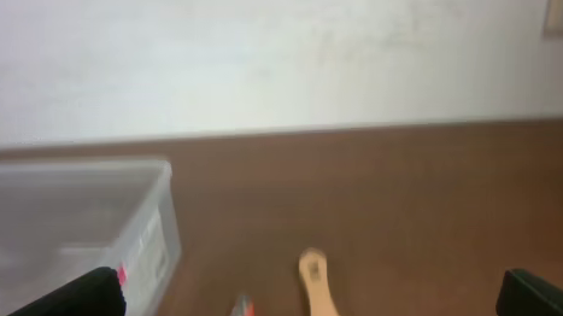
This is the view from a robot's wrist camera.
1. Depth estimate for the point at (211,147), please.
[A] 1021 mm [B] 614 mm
B
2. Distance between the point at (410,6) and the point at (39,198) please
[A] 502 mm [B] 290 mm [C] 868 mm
A
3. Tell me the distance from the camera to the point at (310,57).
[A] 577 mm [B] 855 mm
A
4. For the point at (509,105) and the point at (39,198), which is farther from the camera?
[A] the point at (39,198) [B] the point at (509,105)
B
